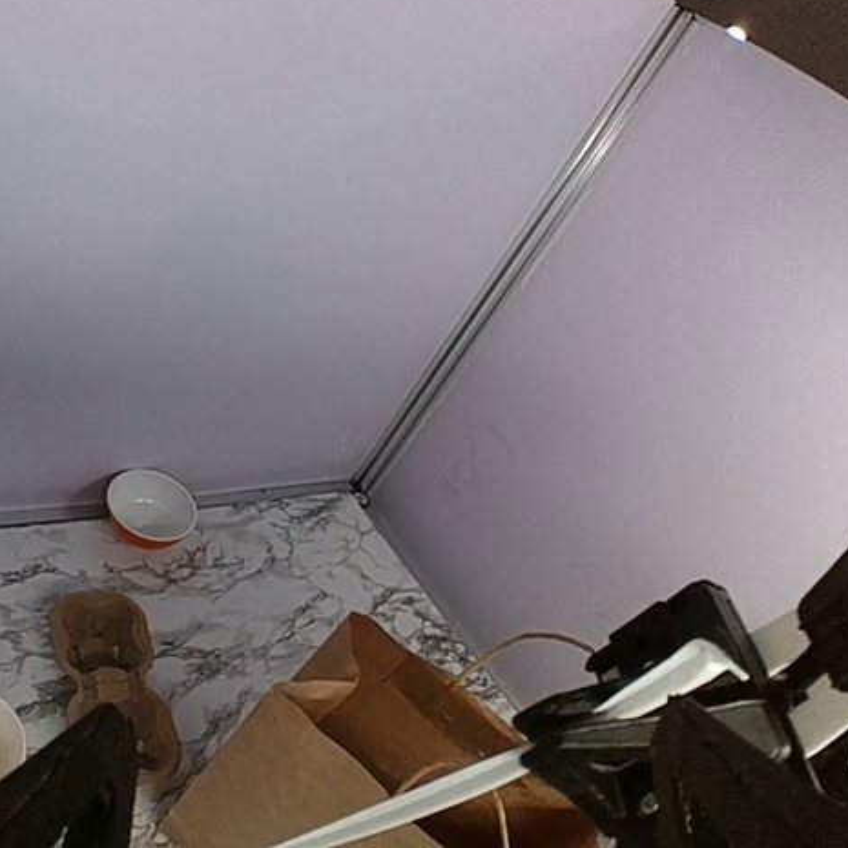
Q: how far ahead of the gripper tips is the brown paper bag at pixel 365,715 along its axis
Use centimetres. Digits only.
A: 23.9
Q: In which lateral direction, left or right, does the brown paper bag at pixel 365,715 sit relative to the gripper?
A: left
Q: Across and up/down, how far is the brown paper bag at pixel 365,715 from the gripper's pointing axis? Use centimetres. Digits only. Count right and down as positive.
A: (-1.8, 29.7)
